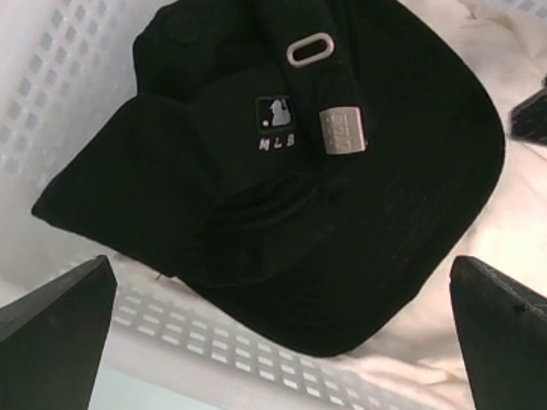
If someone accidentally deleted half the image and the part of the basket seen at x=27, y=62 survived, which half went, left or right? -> Right
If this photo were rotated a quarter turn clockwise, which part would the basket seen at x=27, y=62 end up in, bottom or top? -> Top
